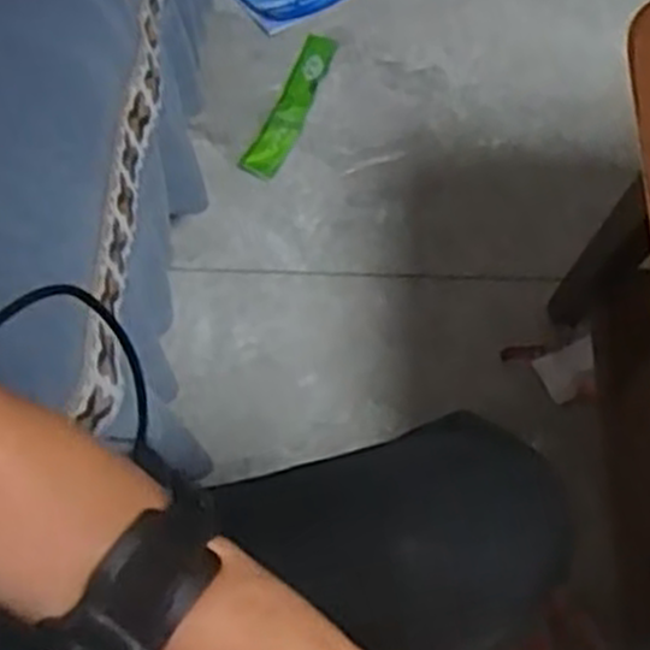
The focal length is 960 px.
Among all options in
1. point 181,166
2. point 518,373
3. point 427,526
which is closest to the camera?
point 427,526

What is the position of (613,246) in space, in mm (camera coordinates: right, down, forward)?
(245, -68, 807)

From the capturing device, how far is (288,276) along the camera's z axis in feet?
3.486

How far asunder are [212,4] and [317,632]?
100.9 centimetres

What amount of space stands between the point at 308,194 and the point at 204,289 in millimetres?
169

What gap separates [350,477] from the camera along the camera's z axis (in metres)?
0.518

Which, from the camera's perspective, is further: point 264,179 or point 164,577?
point 264,179

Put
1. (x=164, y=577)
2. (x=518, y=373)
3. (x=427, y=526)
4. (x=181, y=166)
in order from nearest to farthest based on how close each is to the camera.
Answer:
(x=164, y=577)
(x=427, y=526)
(x=181, y=166)
(x=518, y=373)

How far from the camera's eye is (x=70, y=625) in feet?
1.206

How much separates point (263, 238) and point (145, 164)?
0.283 meters

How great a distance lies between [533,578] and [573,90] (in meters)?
0.794

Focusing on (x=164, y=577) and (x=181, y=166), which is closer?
(x=164, y=577)

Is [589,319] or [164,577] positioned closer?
[164,577]

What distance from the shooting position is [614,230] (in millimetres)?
806

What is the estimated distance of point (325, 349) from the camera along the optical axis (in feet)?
3.365

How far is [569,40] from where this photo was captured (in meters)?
1.189

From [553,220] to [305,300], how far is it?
29.2 centimetres

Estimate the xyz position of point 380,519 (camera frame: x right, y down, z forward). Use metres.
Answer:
(0.028, 0.093, 0.487)

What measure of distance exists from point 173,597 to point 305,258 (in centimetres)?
72.9

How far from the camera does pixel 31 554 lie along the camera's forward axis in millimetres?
374

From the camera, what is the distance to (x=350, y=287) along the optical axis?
41.76 inches

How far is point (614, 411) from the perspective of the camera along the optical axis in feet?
3.173

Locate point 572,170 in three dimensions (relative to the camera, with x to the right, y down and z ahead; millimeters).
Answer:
(288, -180, 1093)
